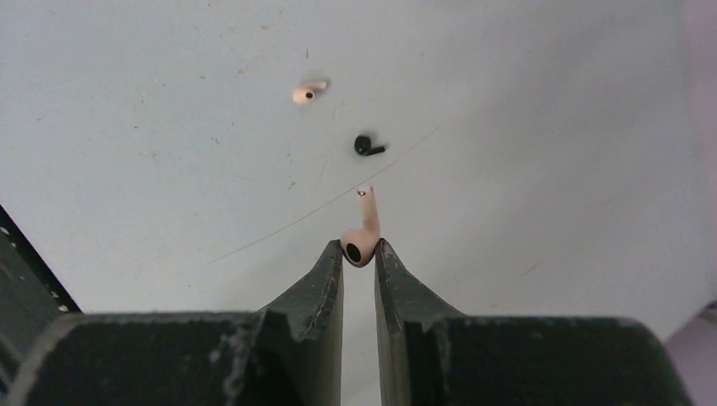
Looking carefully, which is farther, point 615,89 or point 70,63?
point 615,89

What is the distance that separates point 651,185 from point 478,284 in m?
0.288

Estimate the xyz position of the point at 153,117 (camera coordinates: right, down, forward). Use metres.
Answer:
(-0.155, -0.064, 0.268)

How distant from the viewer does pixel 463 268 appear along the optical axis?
389 millimetres

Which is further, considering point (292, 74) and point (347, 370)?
point (347, 370)

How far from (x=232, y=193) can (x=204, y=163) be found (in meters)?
0.031

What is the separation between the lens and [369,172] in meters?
0.334

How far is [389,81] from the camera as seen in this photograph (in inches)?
12.89

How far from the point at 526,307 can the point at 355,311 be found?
217mm

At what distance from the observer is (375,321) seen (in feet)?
1.187

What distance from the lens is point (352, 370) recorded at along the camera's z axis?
0.361 m

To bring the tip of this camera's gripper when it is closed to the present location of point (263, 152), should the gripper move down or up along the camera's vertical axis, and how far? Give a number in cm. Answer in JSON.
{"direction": "up", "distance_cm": 6.0}

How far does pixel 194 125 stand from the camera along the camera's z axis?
0.915 ft

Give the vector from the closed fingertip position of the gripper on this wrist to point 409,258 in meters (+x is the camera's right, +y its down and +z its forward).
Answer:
(0.048, 0.037, 0.214)

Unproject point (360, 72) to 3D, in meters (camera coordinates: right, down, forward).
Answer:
(-0.001, -0.115, 0.317)

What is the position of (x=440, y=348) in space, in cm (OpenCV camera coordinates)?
(0.9, 1.5, 3.9)

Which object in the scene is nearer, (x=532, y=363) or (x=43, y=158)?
(x=532, y=363)

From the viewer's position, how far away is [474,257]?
392 millimetres

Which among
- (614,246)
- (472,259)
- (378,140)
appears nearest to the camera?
(378,140)

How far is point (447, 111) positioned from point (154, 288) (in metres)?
0.302

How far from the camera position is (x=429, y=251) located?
371 millimetres

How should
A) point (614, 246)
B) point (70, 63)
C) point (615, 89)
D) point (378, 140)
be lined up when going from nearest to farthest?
point (70, 63), point (378, 140), point (615, 89), point (614, 246)

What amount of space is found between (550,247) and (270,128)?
13.60 inches

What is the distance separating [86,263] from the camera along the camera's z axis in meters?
0.268

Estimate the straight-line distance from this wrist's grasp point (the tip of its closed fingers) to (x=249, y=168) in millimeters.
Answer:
181

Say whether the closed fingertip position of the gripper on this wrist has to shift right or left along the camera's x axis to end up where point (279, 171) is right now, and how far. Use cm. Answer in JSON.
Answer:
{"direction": "left", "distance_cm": 6.9}

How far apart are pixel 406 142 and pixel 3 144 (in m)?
0.299
